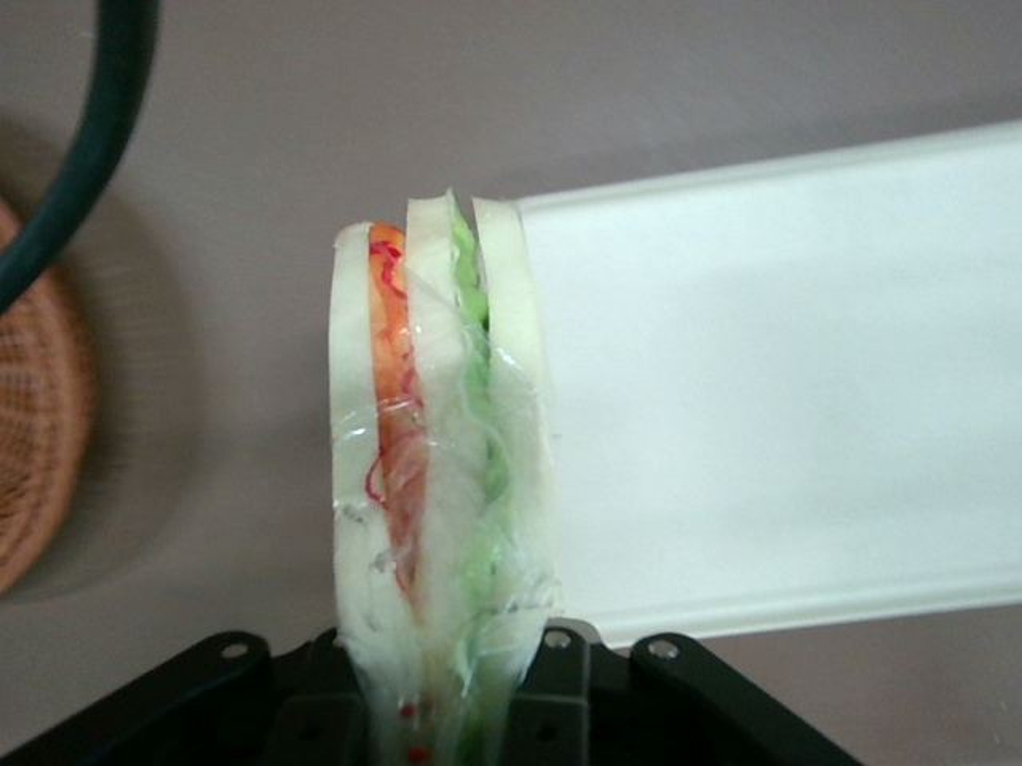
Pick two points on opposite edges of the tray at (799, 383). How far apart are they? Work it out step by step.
Physical span ≈ 27.3 cm
Opposite edges: (770, 161), (820, 623)
Span in pixels = sqrt((820 - 770)^2 + (623 - 161)^2) = 465 px
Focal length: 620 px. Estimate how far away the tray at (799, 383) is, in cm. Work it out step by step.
Distance from the camera = focal length * physical span / span in pixels = 620 * 27.3 / 465 = 36.4 cm
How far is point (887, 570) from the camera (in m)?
0.369
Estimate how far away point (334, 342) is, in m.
0.138
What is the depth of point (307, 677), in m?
0.105
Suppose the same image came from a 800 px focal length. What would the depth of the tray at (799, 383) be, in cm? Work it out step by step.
Distance from the camera = focal length * physical span / span in pixels = 800 * 27.3 / 465 = 47.0 cm
